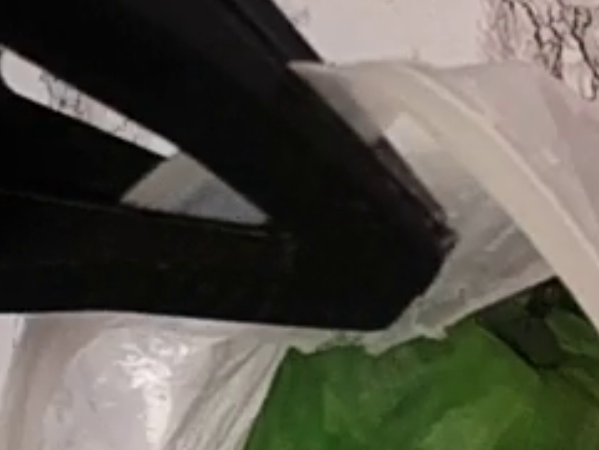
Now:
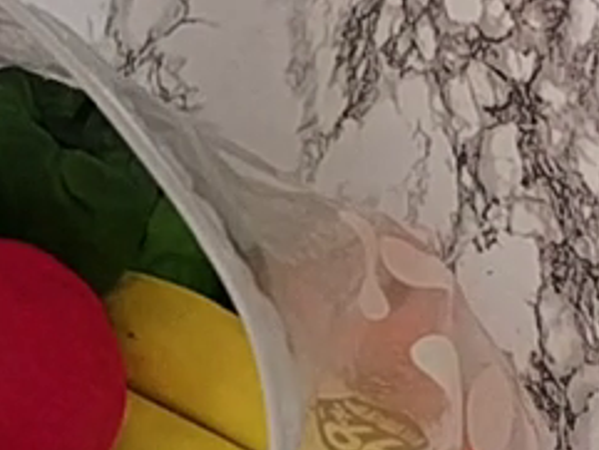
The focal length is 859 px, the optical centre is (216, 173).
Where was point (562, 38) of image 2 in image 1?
out of view
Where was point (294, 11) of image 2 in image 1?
hidden
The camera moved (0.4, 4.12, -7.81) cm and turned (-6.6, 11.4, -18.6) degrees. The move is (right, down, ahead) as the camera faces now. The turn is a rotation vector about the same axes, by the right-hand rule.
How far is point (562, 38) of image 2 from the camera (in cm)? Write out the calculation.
In image 1: out of view, so can't triangulate
Estimated depth: about 42.8 cm
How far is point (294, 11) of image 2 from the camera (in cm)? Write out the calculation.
In image 1: hidden, so can't triangulate
Estimated depth: about 44.4 cm
